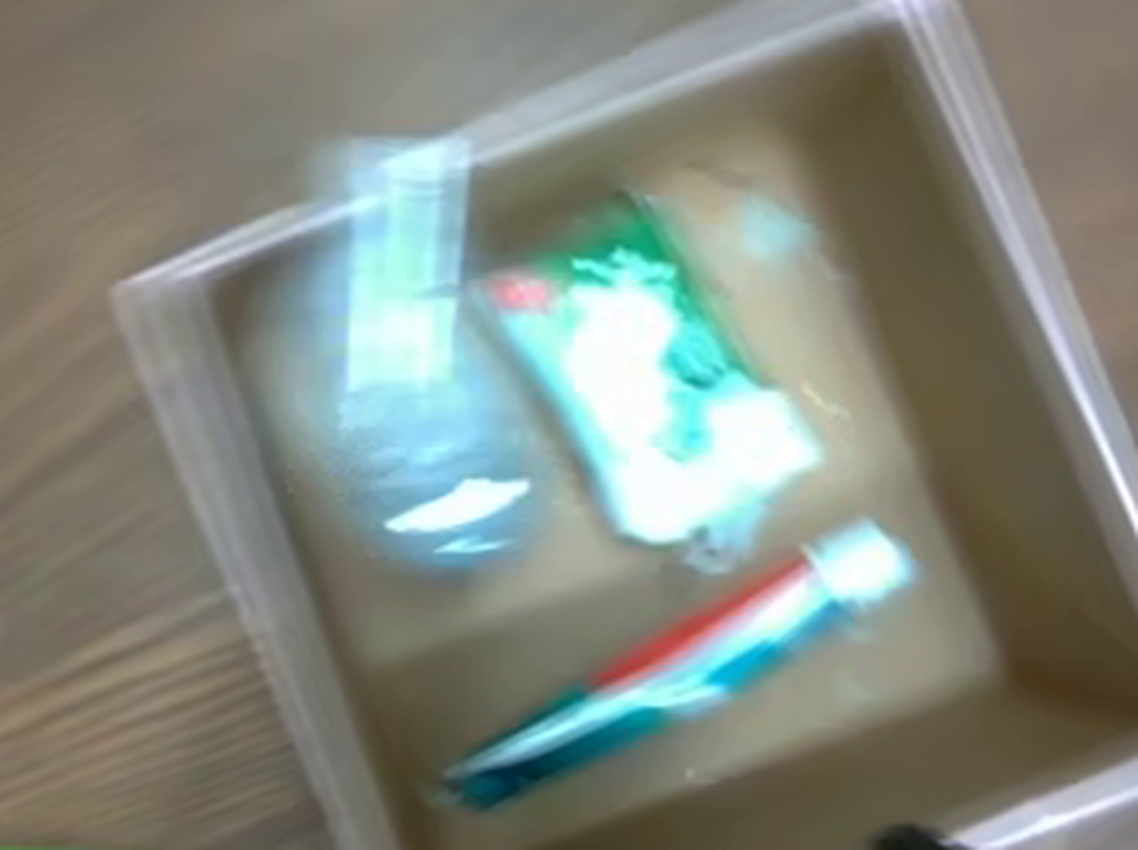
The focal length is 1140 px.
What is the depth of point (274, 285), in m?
0.273
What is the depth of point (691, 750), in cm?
35.1
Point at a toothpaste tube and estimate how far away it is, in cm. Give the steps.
Location: (723, 652)
Edge pixels: (463, 803), (897, 547)
Apparent span = sqrt((897 - 463)^2 + (803 - 547)^2) = 504 px
Actual span ≈ 15.5 cm
Distance from the camera = focal length * actual span / apparent span = 1140 * 15.5 / 504 = 35.1 cm
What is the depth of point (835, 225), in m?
0.344
